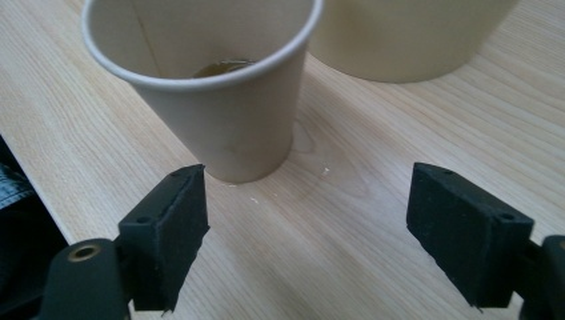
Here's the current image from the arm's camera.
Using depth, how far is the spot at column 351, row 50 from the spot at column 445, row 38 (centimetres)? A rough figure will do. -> approx 5 centimetres
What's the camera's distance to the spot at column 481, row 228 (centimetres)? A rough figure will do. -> The spot at column 481, row 228 sits about 7 centimetres away.
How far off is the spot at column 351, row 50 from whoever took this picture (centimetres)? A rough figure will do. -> Depth: 16 centimetres.
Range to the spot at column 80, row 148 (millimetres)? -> I'd say 164 millimetres.
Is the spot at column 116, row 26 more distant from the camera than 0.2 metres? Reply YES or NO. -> NO
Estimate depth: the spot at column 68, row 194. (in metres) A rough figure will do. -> It's about 0.15 metres away.
